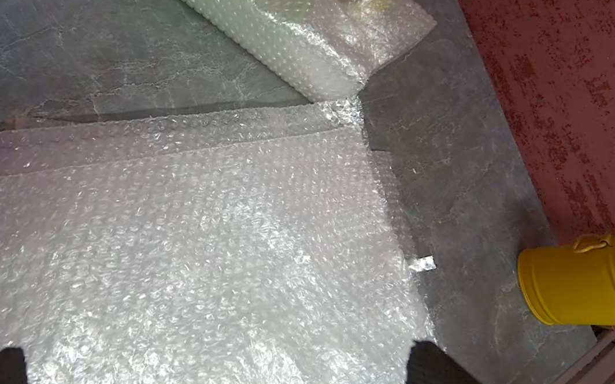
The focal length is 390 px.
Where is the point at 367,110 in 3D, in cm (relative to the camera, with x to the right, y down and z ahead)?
(7.0, -9.8, 50.9)

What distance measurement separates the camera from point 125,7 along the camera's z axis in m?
0.324

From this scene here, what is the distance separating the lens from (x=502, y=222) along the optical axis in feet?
2.058

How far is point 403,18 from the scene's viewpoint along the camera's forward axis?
18.83 inches

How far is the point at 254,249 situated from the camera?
32.9 cm

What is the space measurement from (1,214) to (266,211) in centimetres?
20.3

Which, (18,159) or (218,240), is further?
(218,240)

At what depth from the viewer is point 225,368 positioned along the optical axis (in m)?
0.291

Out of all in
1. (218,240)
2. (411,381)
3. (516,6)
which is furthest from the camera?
(516,6)

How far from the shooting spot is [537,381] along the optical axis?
1.890 ft

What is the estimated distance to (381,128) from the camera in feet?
1.698

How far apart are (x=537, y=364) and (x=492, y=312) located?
3.54 inches

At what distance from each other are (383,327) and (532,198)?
42.2 centimetres

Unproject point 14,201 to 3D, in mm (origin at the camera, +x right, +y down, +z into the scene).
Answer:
(-191, 7, 222)

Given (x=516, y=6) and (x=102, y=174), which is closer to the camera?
(x=102, y=174)

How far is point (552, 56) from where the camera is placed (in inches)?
27.76

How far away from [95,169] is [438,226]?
417mm

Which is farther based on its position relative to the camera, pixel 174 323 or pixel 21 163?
pixel 174 323

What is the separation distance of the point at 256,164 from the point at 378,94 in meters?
0.244

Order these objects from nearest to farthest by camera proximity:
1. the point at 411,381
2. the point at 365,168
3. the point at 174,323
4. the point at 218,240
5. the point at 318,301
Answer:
the point at 411,381 < the point at 174,323 < the point at 218,240 < the point at 318,301 < the point at 365,168

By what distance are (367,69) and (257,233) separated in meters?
0.193

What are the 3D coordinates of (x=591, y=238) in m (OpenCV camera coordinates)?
(0.331, 0.046, 0.575)

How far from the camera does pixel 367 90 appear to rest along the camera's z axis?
51.8 cm
